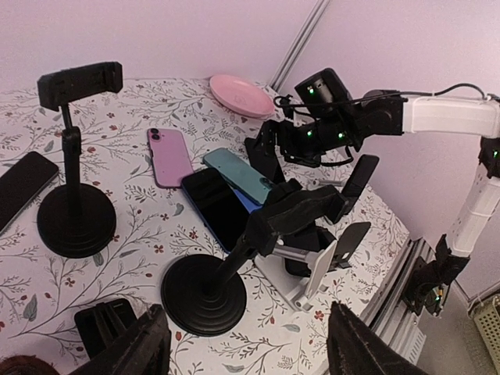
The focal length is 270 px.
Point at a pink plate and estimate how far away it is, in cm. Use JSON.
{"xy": [237, 94], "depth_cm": 74.2}
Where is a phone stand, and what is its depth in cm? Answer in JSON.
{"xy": [76, 216], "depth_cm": 29.0}
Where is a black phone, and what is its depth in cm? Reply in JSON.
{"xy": [217, 205], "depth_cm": 41.5}
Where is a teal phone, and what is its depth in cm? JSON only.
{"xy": [237, 172], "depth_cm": 49.6}
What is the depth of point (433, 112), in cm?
31.9
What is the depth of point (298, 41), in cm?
81.8
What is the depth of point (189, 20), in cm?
55.4
